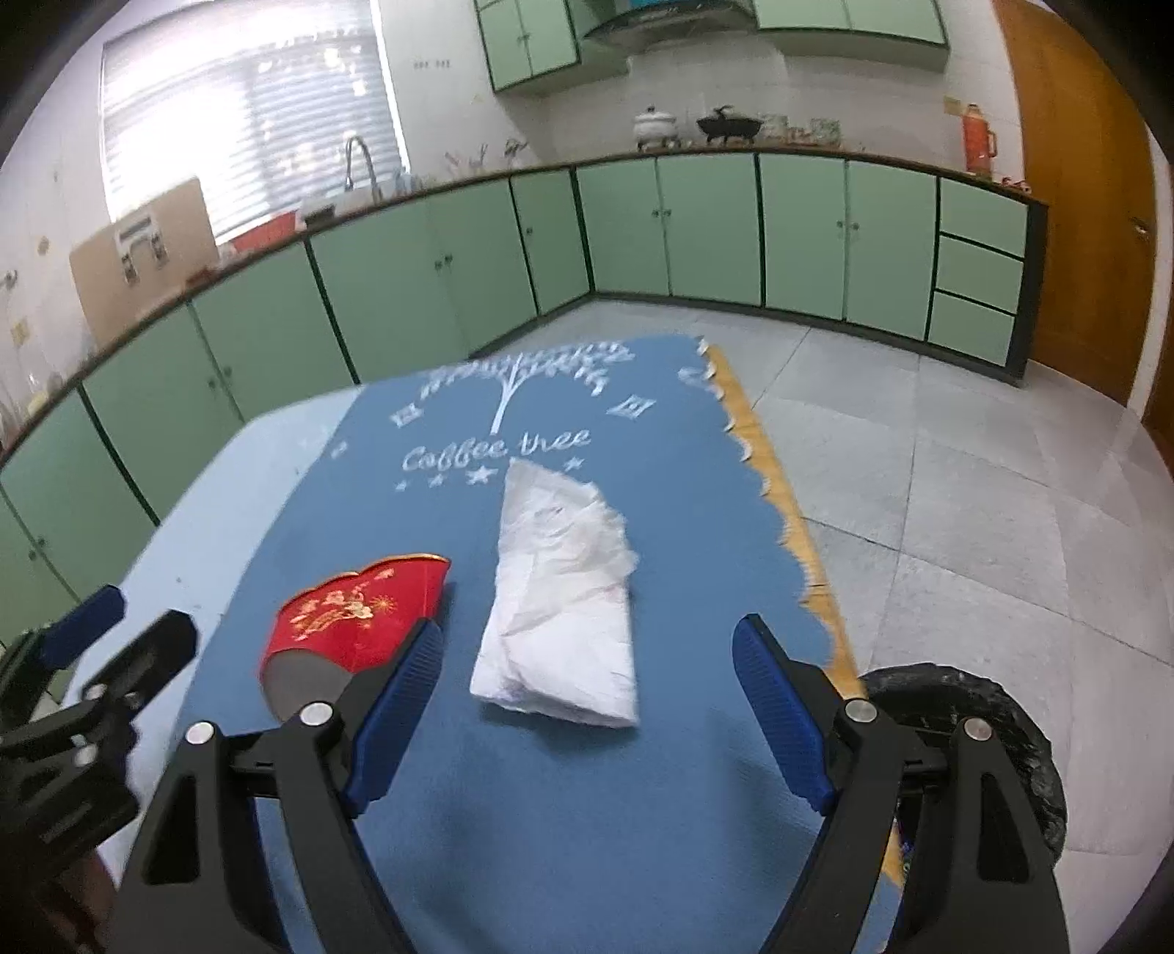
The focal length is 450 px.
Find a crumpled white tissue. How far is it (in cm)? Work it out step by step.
Position in the image: (565, 595)
Endpoints: (495, 582), (629, 605)
Apparent size = √((629 − 495)² + (605 − 582)²) = 136 px
True size ≈ 5.4 cm
Distance = focal length × true size ÷ apparent size = 450 × 5.4 ÷ 136 = 17.9 cm
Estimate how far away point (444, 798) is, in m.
0.128
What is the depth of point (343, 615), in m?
0.149
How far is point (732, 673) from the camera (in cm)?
15.4
